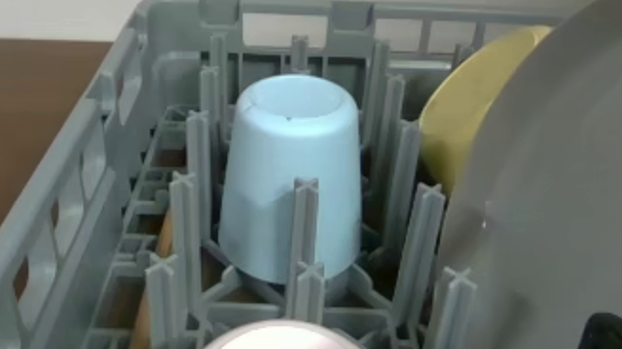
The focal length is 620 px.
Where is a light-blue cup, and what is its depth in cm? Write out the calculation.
Pixel: (296, 139)
Opposite edges: (289, 74), (289, 255)
Size in pixels = 255 - 74 = 181 px
Real size ≈ 8.8 cm
Depth = focal length × real size / size in pixels = 620 × 8.8 / 181 = 30.1 cm
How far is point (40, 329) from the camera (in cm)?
23.7
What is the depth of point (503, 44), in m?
0.368
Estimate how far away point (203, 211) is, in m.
0.330
